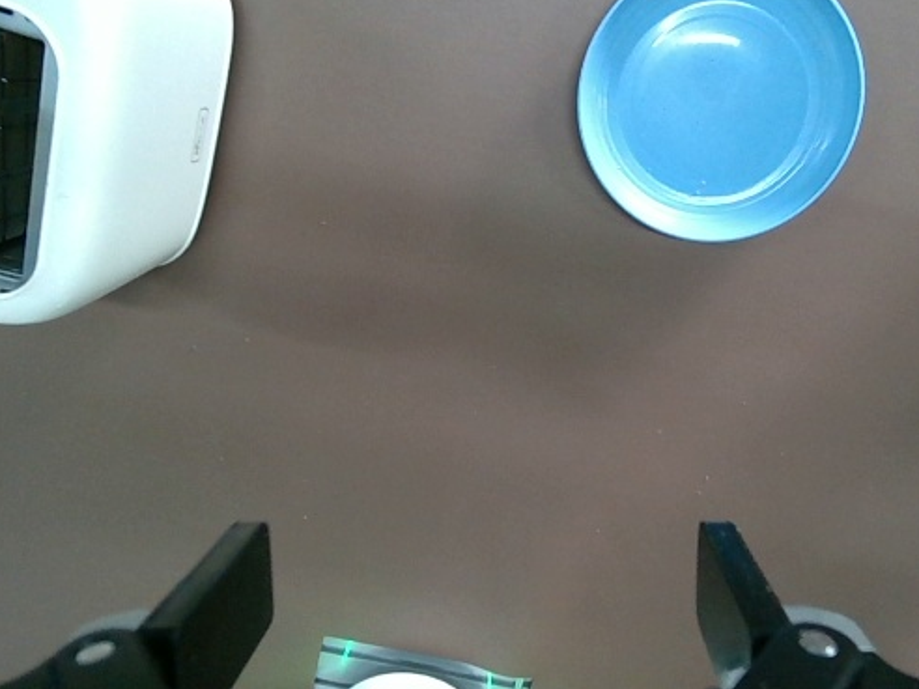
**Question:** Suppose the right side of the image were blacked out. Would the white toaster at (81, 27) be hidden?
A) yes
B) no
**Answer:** B

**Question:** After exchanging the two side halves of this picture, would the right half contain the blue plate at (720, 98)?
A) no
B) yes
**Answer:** A

